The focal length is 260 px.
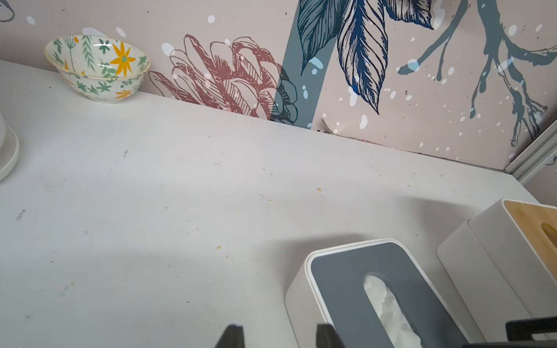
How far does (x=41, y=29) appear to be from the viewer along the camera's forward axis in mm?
400

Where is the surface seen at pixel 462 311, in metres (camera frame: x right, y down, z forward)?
(0.222, 0.155, 0.304)

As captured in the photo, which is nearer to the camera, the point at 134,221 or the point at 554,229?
the point at 134,221

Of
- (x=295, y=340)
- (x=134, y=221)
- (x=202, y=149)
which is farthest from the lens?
(x=202, y=149)

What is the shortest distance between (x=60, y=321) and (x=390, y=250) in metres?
0.283

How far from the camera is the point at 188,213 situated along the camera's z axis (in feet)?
0.969

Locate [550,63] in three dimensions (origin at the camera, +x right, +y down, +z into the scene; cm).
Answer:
(57.3, -21.7, 55.1)

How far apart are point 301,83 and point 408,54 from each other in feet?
0.690

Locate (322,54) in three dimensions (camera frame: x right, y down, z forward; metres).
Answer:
(0.081, -0.200, 0.482)

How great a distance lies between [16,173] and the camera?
27.2cm

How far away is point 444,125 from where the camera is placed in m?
0.603

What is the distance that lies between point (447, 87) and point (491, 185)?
0.734 ft

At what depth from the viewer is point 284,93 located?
0.508 meters

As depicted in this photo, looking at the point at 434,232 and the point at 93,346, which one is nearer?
the point at 93,346

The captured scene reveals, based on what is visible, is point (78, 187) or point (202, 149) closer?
point (78, 187)

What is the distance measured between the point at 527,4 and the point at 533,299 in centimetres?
49.7

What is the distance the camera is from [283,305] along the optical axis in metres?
0.249

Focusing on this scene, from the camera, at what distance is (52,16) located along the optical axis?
39.3cm

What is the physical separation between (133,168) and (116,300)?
0.153 meters

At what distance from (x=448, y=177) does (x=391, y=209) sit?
22.2 cm

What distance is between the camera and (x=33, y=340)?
0.598 ft

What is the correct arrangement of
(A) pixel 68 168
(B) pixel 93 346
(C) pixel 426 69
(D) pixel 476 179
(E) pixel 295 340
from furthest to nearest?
(D) pixel 476 179
(C) pixel 426 69
(A) pixel 68 168
(E) pixel 295 340
(B) pixel 93 346

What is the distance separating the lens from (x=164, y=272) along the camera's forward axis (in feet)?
0.789
